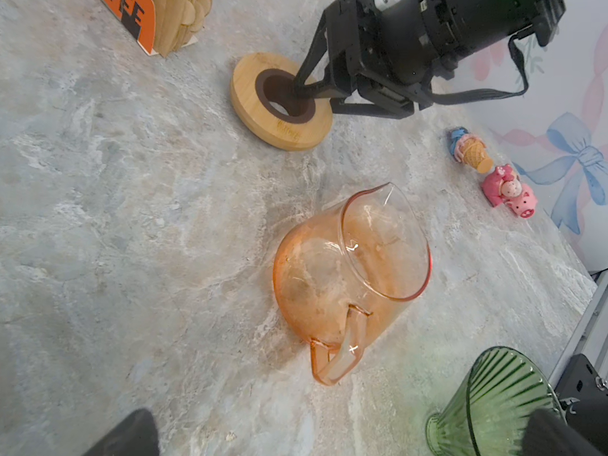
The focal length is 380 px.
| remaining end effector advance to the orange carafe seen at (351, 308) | 5 in |
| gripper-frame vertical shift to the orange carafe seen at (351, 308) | 3 in down |
